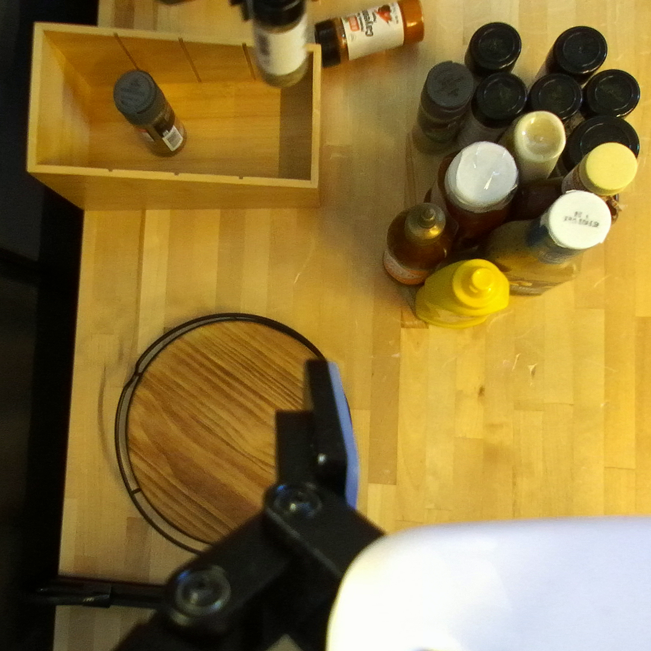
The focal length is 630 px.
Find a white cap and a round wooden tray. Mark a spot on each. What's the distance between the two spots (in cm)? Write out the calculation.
White cap: pixel (483, 170), depth ≈ 51.1 cm
Round wooden tray: pixel (218, 376), depth ≈ 65.4 cm
Offset across the image ≈ 28.3 cm
Depth offset = 65.4 - 51.1 = 14.3 cm
Total distance = sqrt(offset across the image^2 + depth offset^2) = sqrt(28.3^2 + 14.3^2) = 31.7 cm
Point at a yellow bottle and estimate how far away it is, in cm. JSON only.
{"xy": [463, 292], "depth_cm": 51.7}
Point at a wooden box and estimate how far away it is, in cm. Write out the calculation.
Pixel: (242, 118)
Opposite edges: (29, 114), (318, 128)
Span in pixels = sqrt((318 - 29)^2 + (128 - 114)^2) = 289 px
True span ≈ 29.3 cm
Distance from the camera = focal length * true span / span in pixels = 630 * 29.3 / 289 = 63.9 cm
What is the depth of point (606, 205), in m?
0.438
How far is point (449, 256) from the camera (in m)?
0.587
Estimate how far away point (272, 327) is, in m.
0.654
